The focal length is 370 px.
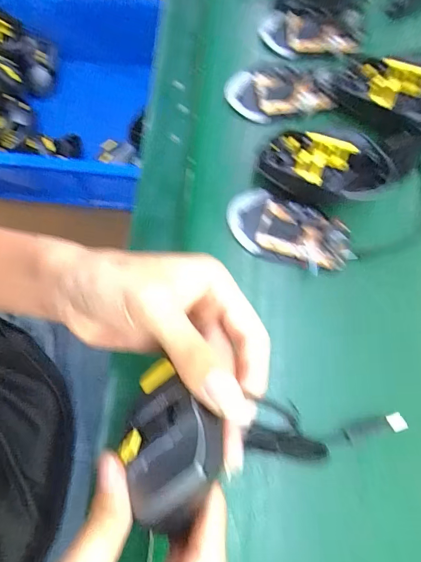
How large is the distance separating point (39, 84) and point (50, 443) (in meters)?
0.74

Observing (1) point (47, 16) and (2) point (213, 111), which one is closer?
(2) point (213, 111)

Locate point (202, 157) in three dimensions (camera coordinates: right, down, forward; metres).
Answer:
(-0.008, -0.126, 0.376)

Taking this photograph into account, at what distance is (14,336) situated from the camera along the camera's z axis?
0.35 meters

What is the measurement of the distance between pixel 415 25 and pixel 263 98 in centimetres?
21.1

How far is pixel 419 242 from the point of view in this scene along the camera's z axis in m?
0.34

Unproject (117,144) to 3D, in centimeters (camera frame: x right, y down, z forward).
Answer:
(-17.8, -26.2, 70.9)

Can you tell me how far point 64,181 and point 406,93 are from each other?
20.01 inches

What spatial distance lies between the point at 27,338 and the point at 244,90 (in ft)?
1.09

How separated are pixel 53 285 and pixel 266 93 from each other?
303 mm

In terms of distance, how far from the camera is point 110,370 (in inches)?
15.89

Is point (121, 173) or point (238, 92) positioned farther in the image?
point (121, 173)

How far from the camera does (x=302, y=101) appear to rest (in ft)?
1.26

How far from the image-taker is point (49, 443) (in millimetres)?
321

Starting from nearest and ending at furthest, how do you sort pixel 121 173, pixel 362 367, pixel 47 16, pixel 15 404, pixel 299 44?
pixel 15 404
pixel 362 367
pixel 299 44
pixel 121 173
pixel 47 16

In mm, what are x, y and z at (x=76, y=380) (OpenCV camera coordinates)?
(-142, 105, 391)

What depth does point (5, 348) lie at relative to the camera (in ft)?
1.12

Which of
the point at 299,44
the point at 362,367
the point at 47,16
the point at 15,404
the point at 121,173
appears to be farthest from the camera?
the point at 47,16

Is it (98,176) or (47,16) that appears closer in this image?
(98,176)

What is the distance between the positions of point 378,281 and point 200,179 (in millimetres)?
194

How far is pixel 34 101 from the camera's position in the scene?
76.5cm

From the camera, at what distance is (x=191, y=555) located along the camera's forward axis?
173 millimetres

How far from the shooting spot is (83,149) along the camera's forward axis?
2.489 feet
